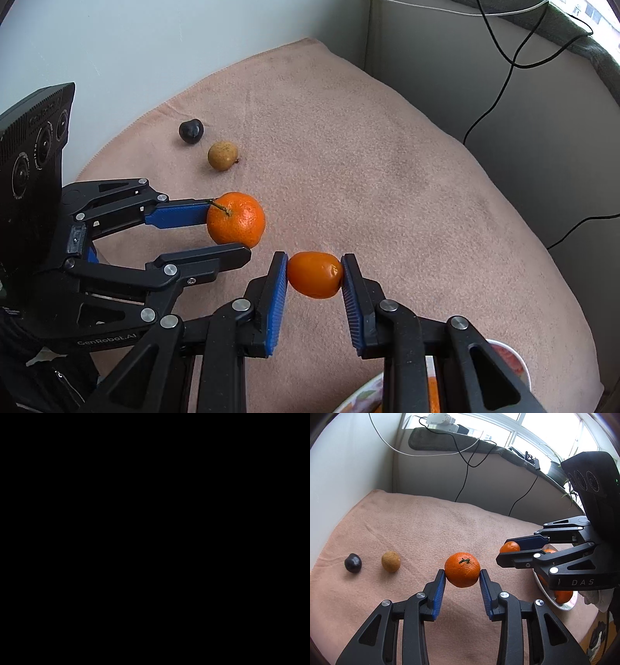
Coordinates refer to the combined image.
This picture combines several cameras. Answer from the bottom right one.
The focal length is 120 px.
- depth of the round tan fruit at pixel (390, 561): 12.6 cm
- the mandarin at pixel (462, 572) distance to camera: 10.5 cm
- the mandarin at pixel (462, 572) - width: 3.5 cm
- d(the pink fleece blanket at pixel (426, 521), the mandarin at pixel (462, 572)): 15.0 cm
